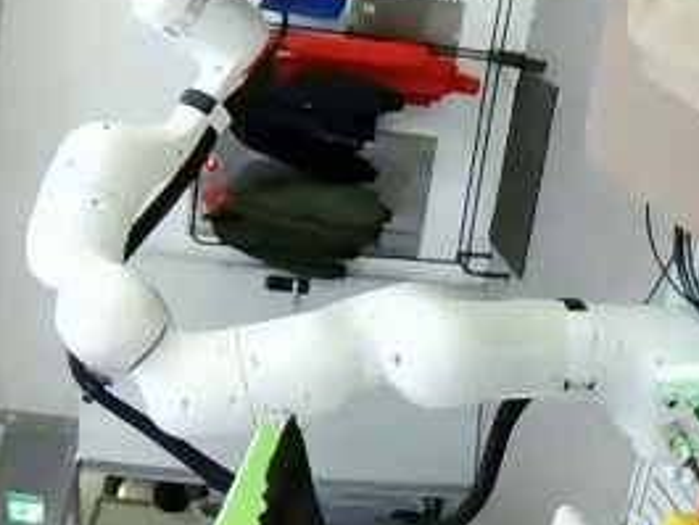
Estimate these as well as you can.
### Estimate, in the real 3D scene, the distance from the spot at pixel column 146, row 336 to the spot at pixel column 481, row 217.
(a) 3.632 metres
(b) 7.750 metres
(a)

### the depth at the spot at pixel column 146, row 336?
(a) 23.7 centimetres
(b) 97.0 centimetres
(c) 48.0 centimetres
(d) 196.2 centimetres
(b)

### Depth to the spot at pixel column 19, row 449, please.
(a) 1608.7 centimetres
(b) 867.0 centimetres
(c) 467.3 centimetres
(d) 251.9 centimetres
(c)

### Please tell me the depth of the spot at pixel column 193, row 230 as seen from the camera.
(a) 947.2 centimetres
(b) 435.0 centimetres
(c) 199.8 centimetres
(b)

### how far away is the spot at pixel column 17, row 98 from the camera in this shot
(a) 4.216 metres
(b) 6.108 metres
(a)

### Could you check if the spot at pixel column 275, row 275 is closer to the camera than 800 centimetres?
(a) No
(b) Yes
(b)

